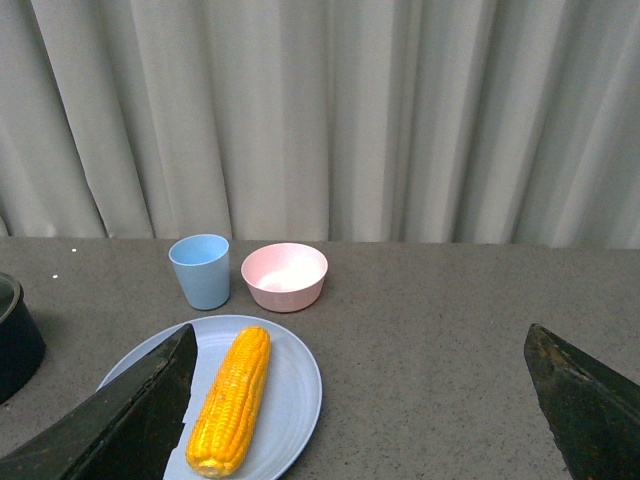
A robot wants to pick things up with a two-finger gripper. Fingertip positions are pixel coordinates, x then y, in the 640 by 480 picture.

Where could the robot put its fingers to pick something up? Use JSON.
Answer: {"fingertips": [[168, 273], [236, 260]]}

